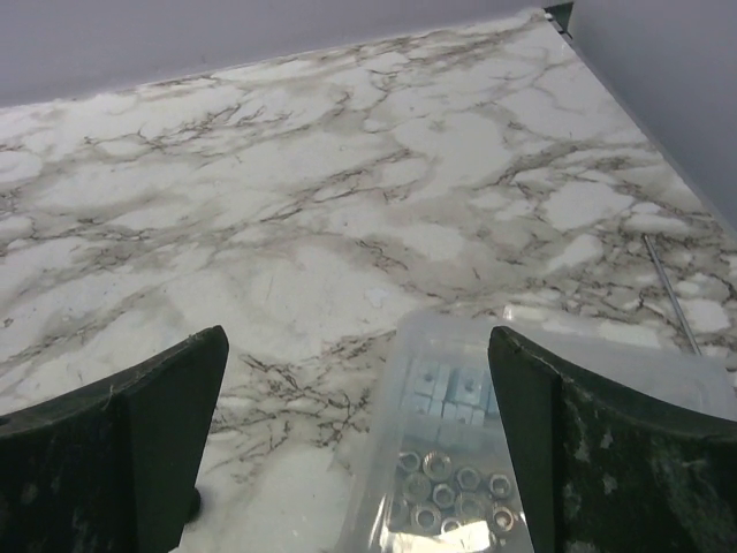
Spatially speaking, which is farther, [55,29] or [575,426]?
[55,29]

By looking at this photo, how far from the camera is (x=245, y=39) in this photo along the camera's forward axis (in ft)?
1.53

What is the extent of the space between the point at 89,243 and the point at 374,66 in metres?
0.30

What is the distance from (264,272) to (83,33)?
14.05 inches

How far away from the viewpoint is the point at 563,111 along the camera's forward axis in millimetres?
359

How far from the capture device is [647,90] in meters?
0.36

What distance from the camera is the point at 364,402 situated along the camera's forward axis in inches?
9.12

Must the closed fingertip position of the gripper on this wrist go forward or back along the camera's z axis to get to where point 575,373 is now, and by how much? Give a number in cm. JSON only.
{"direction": "back", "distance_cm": 4.9}

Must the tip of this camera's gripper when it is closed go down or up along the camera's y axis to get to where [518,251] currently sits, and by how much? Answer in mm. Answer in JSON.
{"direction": "up", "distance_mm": 37}

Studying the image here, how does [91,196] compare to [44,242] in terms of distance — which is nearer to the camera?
[44,242]

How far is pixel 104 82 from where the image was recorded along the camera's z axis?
0.47 m

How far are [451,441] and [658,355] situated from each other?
106 millimetres

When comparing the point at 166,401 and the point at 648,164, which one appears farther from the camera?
the point at 648,164

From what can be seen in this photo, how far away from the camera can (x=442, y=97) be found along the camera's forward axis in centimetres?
39.0

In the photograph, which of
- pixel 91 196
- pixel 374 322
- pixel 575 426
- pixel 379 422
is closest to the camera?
pixel 575 426

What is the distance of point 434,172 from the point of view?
33.2 centimetres

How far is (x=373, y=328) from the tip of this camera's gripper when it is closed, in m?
0.11

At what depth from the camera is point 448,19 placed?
471 millimetres

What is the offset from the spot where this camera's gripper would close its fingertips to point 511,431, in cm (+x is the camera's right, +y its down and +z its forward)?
(4.5, 2.3, -2.3)

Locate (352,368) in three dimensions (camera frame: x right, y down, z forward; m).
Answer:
(-0.010, 0.048, 0.244)

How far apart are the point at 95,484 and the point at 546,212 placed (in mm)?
283

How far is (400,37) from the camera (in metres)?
0.47

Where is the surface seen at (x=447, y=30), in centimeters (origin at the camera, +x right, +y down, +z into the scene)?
(7.8, -25.7, 46.2)

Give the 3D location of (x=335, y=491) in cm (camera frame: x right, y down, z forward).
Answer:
(-1.7, 9.8, 20.8)

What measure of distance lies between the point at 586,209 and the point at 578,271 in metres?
0.05

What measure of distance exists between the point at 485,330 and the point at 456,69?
281 millimetres

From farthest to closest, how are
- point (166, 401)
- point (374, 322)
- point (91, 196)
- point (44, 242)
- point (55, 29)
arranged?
point (55, 29) → point (91, 196) → point (44, 242) → point (374, 322) → point (166, 401)
